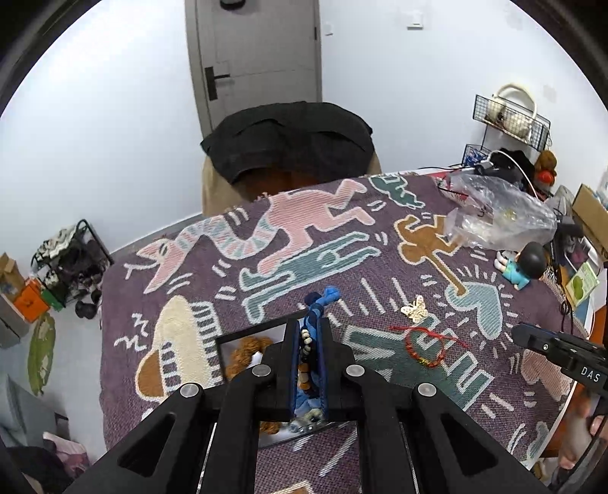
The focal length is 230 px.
**From where the camera is, is the spot at pixel (457,263) the more distant one compared to the spot at pixel (414,323)? Answer yes or no.**
Yes

**From where the camera is, is the spot at pixel (292,445) the more distant one compared to the spot at pixel (347,260)? Answer yes or no.**
No

**From where the camera is, is the spot at pixel (274,339) the more distant one compared to the spot at pixel (480,209)? Answer yes or no.**
No

